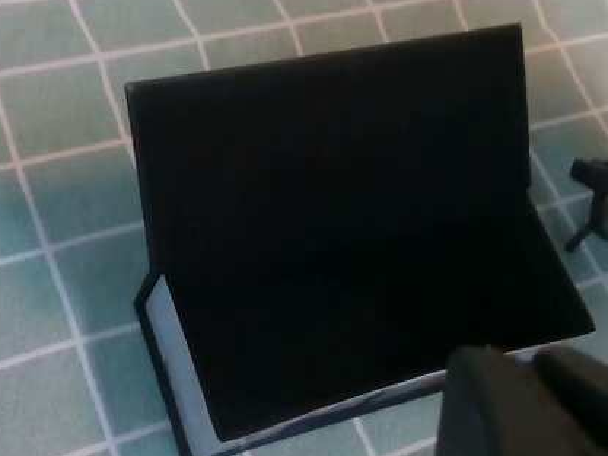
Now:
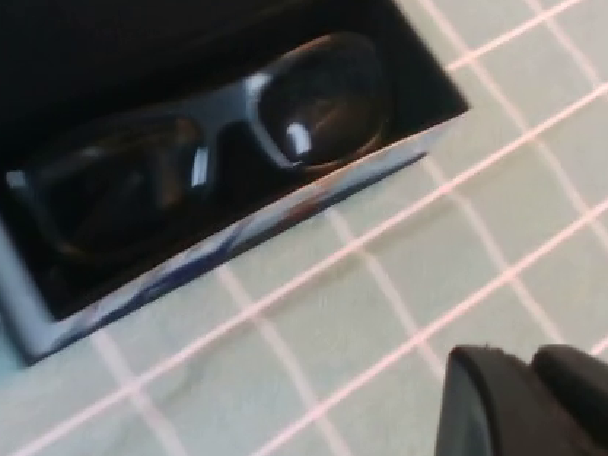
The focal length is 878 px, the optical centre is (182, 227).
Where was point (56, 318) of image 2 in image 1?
[220, 437]
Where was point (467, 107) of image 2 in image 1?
[592, 328]
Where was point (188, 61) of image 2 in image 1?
[362, 250]
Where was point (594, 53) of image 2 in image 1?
out of view
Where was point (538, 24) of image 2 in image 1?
out of view
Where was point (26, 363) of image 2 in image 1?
out of view
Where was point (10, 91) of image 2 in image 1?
[222, 252]
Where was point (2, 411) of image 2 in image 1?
out of view
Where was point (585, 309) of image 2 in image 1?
out of view
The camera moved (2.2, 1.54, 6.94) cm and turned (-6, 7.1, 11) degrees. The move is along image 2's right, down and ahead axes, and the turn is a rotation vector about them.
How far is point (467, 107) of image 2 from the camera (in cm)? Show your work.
In image 1: (592, 328)
Lens distortion: small
With the camera's turn undone = (592, 328) rotated by (6, -7.1, -11) degrees = (468, 168)
Shift in y = 168 − 107 = 61 px
Pixels from centre = 168 − 227 = -59 px
Depth = (focal length × move down − pixels from centre × move ahead) / shift = (878 × 1.54 − (-59) × 6.94) / 61 = (1352.12 − (-409.46)) / 61 = 1761.58 / 61 = 28.9 cm
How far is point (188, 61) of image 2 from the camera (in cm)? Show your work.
In image 1: (362, 250)
Lens distortion: small
With the camera's turn undone = (362, 250) rotated by (6, -7.1, -11) degrees = (244, 135)
Shift in y = 135 − 61 = 74 px
Pixels from centre = 135 − 227 = -92 px
Depth = (focal length × move down − pixels from centre × move ahead) / shift = (878 × 1.54 − (-92) × 6.94) / 74 = (1352.12 − (-638.48)) / 74 = 1990.6 / 74 = 26.9 cm
